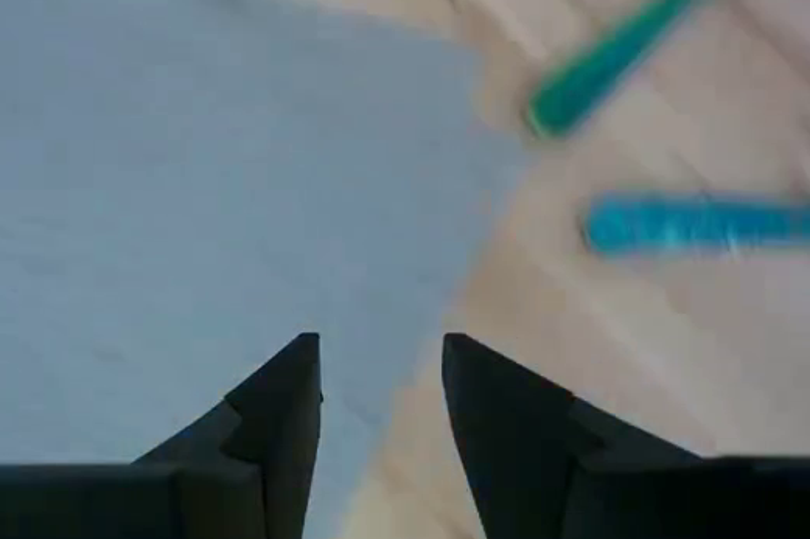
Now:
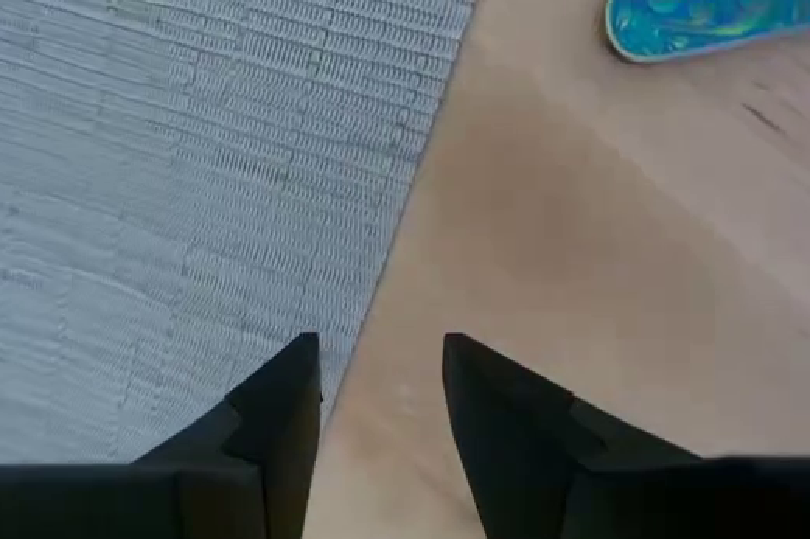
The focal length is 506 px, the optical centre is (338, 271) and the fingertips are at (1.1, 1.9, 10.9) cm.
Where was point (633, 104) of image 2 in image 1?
[598, 274]
